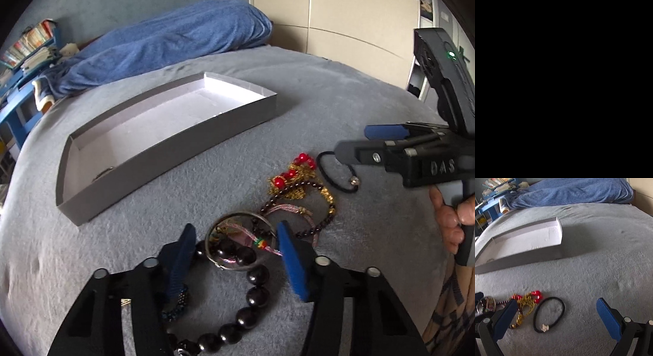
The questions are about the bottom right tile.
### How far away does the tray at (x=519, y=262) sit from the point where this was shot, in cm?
Its depth is about 21.1 centimeters.

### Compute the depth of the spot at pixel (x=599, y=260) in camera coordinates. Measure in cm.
Roughly 19.9 centimeters.

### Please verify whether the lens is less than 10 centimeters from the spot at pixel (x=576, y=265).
no

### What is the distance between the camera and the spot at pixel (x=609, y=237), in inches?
10.2 inches from the camera.

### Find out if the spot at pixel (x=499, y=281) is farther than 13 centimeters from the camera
yes

